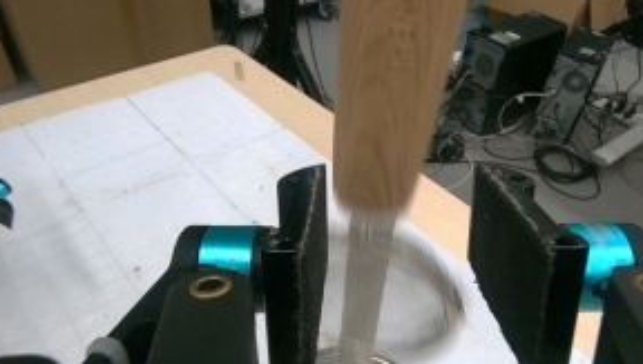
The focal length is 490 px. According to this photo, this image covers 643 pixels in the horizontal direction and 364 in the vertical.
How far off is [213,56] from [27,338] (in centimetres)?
53.7

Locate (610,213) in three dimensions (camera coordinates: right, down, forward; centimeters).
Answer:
(89.2, 9.6, 143.9)

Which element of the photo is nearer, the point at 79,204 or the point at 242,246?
the point at 242,246

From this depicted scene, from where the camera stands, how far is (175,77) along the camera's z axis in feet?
2.500

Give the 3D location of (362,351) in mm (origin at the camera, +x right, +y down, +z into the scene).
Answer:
(22, 90, 254)

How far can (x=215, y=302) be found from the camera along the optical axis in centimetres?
6.4

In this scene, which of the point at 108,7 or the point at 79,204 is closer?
the point at 79,204

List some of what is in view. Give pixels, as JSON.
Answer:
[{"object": "wooden handle", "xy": [402, 54]}]

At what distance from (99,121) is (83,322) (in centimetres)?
31.0

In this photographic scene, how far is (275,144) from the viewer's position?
2.005 feet

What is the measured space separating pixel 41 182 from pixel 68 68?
61.77 inches

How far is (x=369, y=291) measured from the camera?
22.3 cm

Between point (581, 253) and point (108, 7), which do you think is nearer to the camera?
point (581, 253)

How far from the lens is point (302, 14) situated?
102.09 inches

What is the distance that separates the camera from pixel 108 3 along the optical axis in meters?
1.867

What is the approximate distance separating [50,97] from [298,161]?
15.45 inches

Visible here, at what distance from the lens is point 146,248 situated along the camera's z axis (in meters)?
0.475

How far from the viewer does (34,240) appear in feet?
1.580
